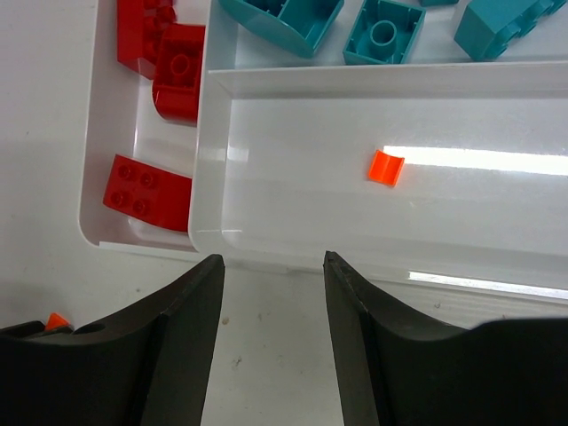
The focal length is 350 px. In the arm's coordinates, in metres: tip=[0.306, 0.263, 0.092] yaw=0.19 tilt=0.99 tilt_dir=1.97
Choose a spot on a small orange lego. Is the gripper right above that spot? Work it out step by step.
Small orange lego: at (385, 169)
Spot straight below the gripper: (309, 255)
Offset right in the image ≈ 0.045 m
Offset up in the image ≈ 0.047 m
Image right, in the arm's axes = (cos(yaw), sin(yaw)) = (cos(0.19), sin(0.19)) = (0.982, 0.189)
Image up, in the arm's axes = (-sin(yaw), cos(yaw)) = (-0.189, 0.982)
Move = offset right × image right + offset up × image up = 0.045 × (0.982, 0.189) + 0.047 × (-0.189, 0.982) = (0.035, 0.055) m
Target = tip + move = (0.306, 0.263) + (0.035, 0.055) = (0.341, 0.318) m
Distance to move = √(0.035² + 0.055²) = 0.065 m
Lined up (within 0.02 m)? 0.065 ≥ 0.02, so no
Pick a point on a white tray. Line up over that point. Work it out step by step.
White tray: at (290, 137)
Spot straight below the gripper: (309, 255)
Offset right in the image ≈ -0.010 m
Offset up in the image ≈ 0.072 m
Image right, in the arm's axes = (cos(yaw), sin(yaw)) = (cos(0.19), sin(0.19)) = (0.982, 0.189)
Image up, in the arm's axes = (-sin(yaw), cos(yaw)) = (-0.189, 0.982)
Move = offset right × image right + offset up × image up = -0.010 × (0.982, 0.189) + 0.072 × (-0.189, 0.982) = (-0.023, 0.069) m
Target = tip + move = (0.306, 0.263) + (-0.023, 0.069) = (0.283, 0.332) m
Distance to move = √((-0.023)² + 0.069²) = 0.073 m
Already lined up (within 0.02 m)? 0.073 ≥ 0.02, so no
